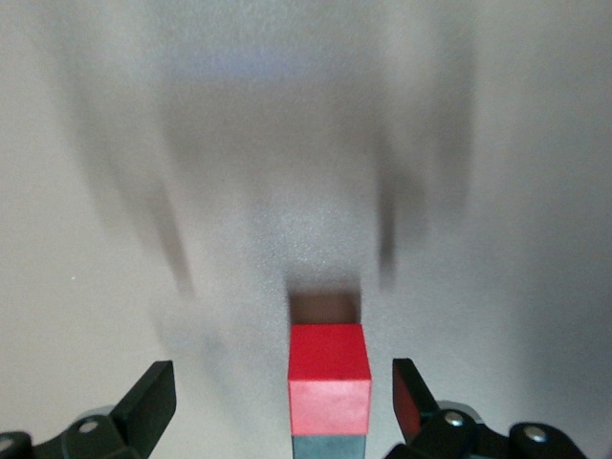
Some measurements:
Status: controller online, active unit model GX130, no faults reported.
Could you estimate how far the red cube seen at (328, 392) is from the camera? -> about 5.9 inches
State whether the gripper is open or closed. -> It is open.
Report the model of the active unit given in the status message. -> The active unit's model is GX130.
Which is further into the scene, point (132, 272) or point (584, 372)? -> point (584, 372)
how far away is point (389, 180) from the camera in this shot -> about 6.0 inches
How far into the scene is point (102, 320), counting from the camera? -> about 7.1 inches
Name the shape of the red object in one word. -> Cube
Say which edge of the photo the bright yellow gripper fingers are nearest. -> The bottom edge, but they're black.
